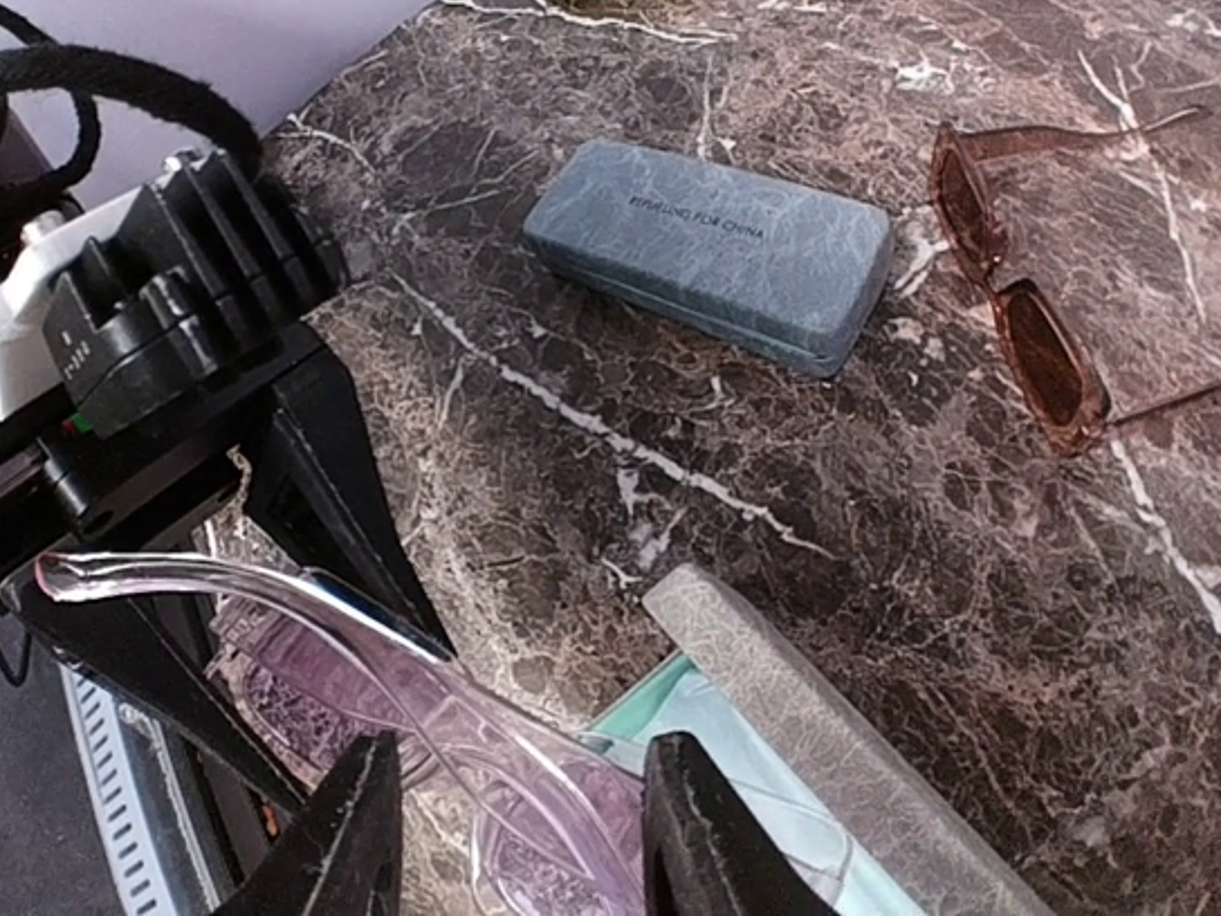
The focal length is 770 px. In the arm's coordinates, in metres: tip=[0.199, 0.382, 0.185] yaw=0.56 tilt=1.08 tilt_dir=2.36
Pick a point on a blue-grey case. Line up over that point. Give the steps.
Blue-grey case: pixel (768, 263)
Where the gripper would land: (728, 795)
Offset right in the picture ≈ 0.045 m
Offset up in the picture ≈ 0.187 m
Picture right, in the arm's axes = (cos(yaw), sin(yaw)) = (cos(0.56), sin(0.56)) = (0.847, 0.531)
Picture up, in the arm's axes = (-sin(yaw), cos(yaw)) = (-0.531, 0.847)
Move = offset right * picture right + offset up * picture up = 0.045 * (0.847, 0.531) + 0.187 * (-0.531, 0.847) = (-0.061, 0.182) m
New position = tip + move = (0.199, 0.382) + (-0.061, 0.182) = (0.138, 0.564) m
Distance to move = sqrt((-0.061)^2 + 0.182^2) = 0.192 m
Lined up before moving (within 0.02 m)? 0.192 >= 0.02, so no
